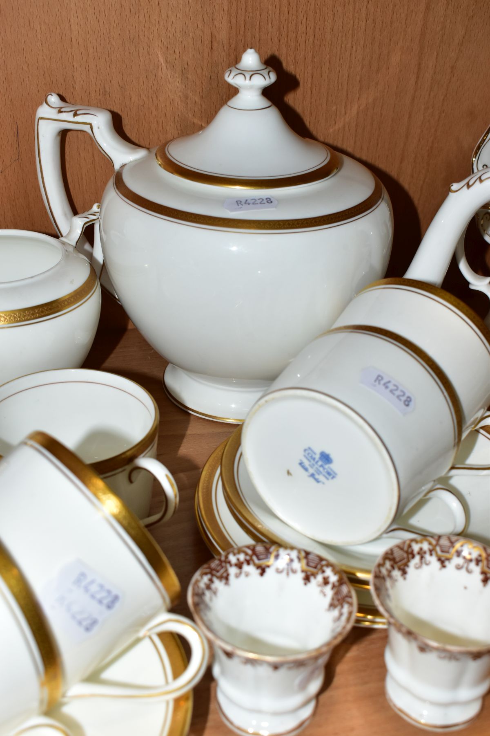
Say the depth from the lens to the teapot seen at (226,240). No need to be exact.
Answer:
514 mm
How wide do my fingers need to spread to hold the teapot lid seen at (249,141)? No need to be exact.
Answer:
89 mm
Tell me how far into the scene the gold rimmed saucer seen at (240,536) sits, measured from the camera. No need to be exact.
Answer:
500 mm
